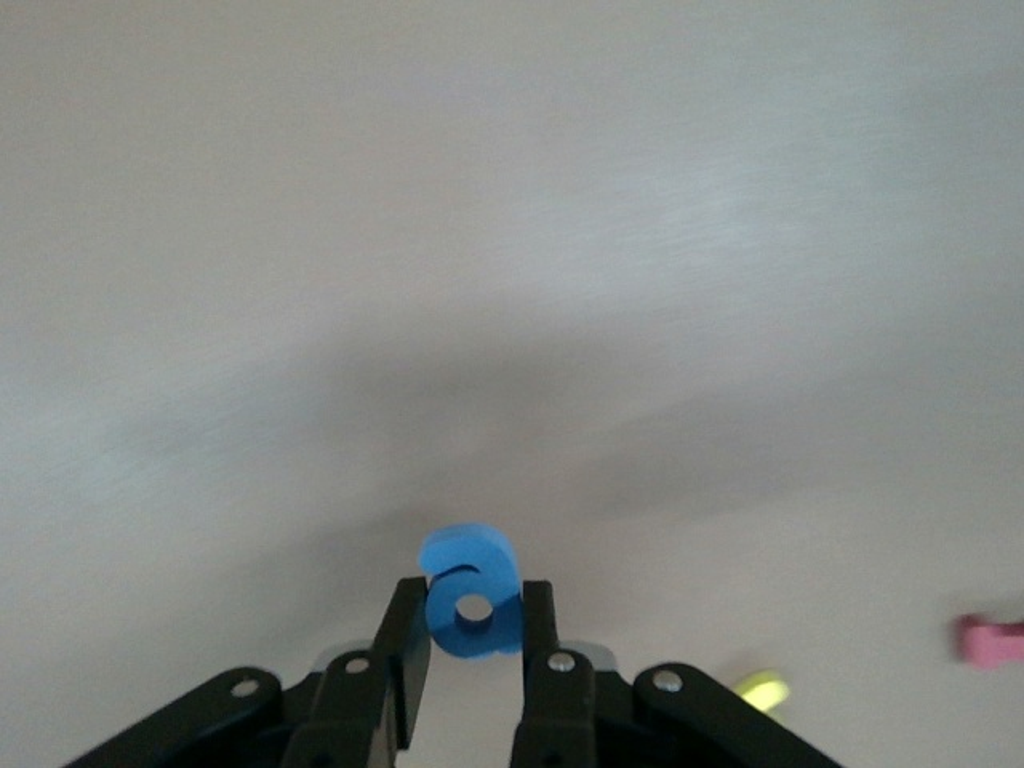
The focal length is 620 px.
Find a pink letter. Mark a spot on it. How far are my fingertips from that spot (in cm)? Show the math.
Where the fingertips would meet: at (474, 612), depth ~ 16.4 cm
Pink letter: at (992, 640), depth ~ 20.8 cm
Forward = object depth - fingertip depth = 20.8 - 16.4 = 4.4 cm
Right of the fingertips ~ 17.2 cm
Down from the fingertips ~ 2.6 cm
Total distance = sqrt(forward**2 + right**2 + down**2) = sqrt(4.4**2 + 17.2**2 + 2.6**2) = 17.9 cm
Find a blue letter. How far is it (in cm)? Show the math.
Position in the image: (471, 589)
Opposite edges: (465, 525), (479, 657)
Size in pixels = sqrt((479 - 465)**2 + (657 - 525)**2) = 133 px
Real size ~ 3.2 cm
Depth = focal length * real size / size in pixels = 620 * 3.2 / 133 = 14.9 cm
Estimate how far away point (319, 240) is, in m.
0.207
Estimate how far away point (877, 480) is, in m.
0.208
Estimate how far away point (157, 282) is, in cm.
21.2
